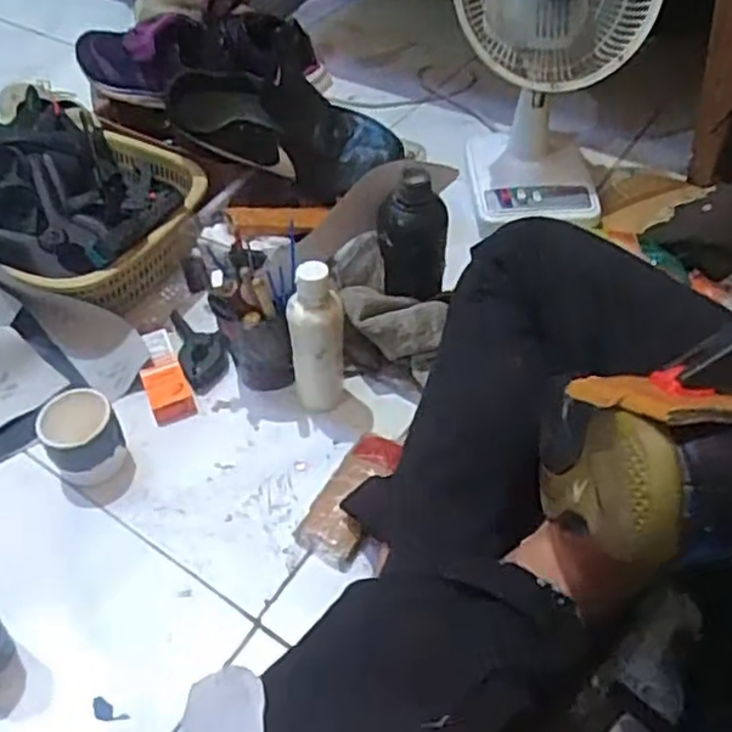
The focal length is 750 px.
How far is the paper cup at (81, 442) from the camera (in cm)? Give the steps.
Edges: (59, 393), (104, 482)
Actual span ≈ 8.9 cm
Span in the image = √((104 - 59)² + (482 - 393)²) = 100 px
Distance from the camera = focal length · actual span / span in the image = 750 · 8.9 / 100 = 66.8 cm
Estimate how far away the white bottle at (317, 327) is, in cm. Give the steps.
Edges: (305, 261), (326, 412)
Actual span ≈ 13.6 cm
Span in the image = √((326 - 305)² + (412 - 261)²) = 152 px
Distance from the camera = focal length · actual span / span in the image = 750 · 13.6 / 152 = 67.1 cm
